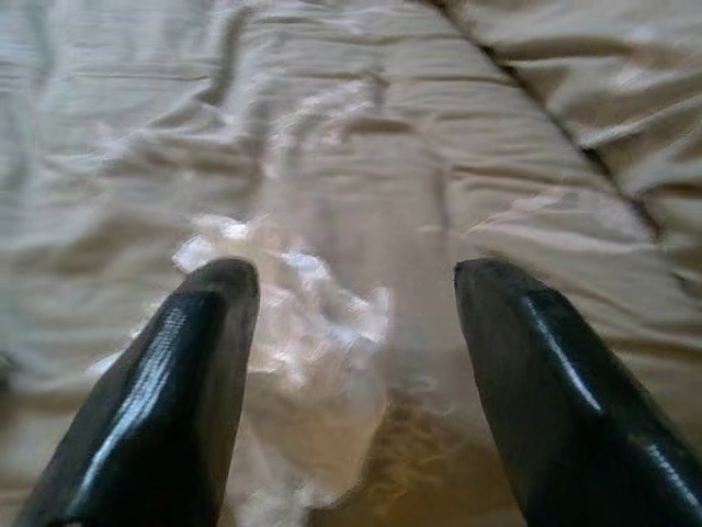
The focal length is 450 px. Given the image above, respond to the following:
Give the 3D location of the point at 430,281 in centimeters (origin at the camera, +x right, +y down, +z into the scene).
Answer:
(4.8, 1.3, 26.3)

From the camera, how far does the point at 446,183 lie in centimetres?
32.2

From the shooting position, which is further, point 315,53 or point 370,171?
point 315,53

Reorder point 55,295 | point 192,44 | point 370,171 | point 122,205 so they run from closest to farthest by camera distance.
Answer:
point 55,295
point 122,205
point 370,171
point 192,44

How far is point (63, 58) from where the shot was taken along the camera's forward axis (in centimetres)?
35.0

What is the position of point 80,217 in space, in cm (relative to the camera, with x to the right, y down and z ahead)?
(-15.6, -2.4, 25.1)

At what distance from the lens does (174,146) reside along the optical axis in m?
0.30

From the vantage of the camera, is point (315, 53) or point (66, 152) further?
point (315, 53)

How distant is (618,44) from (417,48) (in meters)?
0.18

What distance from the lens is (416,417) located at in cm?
21.2

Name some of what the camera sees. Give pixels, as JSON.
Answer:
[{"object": "wrap", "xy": [318, 329]}]

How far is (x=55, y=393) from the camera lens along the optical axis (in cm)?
19.1

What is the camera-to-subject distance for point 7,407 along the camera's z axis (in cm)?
18.5

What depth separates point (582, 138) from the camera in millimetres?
345

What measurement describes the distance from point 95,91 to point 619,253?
0.39 meters

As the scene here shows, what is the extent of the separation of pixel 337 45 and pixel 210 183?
8.91 inches

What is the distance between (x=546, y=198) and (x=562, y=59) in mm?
129

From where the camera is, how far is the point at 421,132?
14.05 inches
